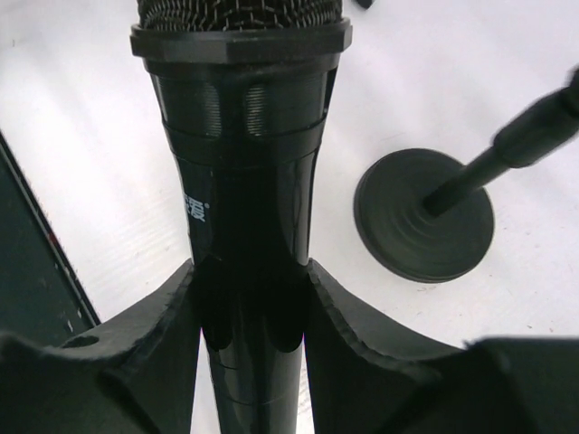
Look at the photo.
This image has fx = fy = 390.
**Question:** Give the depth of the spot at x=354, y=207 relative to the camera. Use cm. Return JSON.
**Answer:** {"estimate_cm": 31.5}

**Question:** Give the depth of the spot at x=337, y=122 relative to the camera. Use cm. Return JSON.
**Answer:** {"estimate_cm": 34.3}

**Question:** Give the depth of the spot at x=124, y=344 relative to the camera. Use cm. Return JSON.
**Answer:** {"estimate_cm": 6.8}

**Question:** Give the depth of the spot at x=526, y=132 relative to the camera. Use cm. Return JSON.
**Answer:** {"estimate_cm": 19.5}

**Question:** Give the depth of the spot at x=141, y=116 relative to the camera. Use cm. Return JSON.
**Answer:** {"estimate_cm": 31.7}

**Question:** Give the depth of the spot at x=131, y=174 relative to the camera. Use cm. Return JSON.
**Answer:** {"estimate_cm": 29.8}

